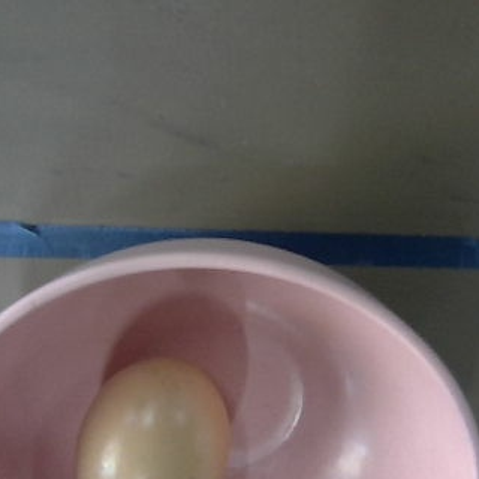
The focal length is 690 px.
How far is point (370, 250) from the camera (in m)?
0.198
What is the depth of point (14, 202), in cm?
19.0
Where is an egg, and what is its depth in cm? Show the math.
Location: (156, 430)
Edge pixels: (79, 434), (225, 470)
Apparent size = √((225 - 79)² + (470 - 434)²) = 150 px
Actual size ≈ 4.2 cm
Depth = focal length × actual size / apparent size = 690 × 4.2 / 150 = 19.3 cm
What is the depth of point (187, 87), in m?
0.178
